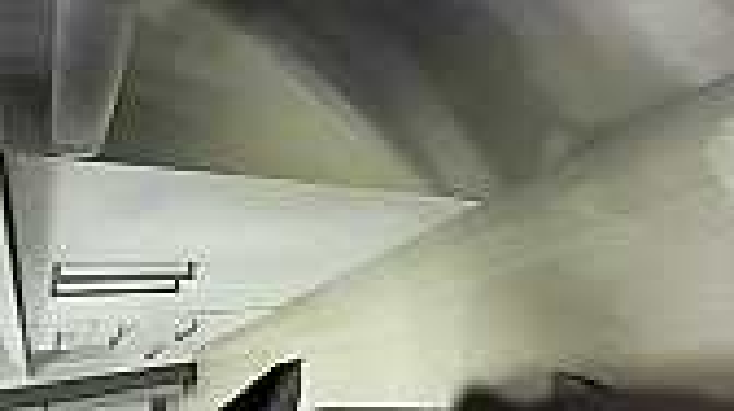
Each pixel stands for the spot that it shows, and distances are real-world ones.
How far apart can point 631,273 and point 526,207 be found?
21.3 centimetres

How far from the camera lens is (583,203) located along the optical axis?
2.353 ft

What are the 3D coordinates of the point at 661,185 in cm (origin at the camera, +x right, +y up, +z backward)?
(47.3, 3.0, -63.1)

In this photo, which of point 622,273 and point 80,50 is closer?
point 80,50

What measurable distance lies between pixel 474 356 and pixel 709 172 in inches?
21.65

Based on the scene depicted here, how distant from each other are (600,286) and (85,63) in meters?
0.766

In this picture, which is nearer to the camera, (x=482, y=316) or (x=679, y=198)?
(x=679, y=198)

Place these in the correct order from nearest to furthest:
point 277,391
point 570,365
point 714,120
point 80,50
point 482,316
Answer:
point 277,391, point 80,50, point 714,120, point 570,365, point 482,316

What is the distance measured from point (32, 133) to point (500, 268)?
77.9 cm

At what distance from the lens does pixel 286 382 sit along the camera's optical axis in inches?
4.43

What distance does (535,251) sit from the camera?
2.548ft

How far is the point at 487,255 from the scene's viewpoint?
86.0 cm

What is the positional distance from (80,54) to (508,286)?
79.3 cm

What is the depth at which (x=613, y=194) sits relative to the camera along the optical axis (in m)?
0.681

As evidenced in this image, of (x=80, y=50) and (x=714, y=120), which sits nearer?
(x=80, y=50)

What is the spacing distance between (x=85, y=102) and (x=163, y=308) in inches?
40.48

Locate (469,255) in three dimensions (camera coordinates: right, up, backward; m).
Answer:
(0.235, -0.116, -0.898)

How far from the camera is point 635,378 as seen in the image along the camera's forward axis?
0.639 meters

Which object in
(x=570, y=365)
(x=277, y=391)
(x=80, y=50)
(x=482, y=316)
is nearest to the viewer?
(x=277, y=391)

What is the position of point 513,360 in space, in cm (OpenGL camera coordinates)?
(29.7, -31.6, -79.7)

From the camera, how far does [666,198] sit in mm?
626

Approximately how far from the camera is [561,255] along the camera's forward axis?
0.739 m

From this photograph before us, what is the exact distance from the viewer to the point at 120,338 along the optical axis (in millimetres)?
1408
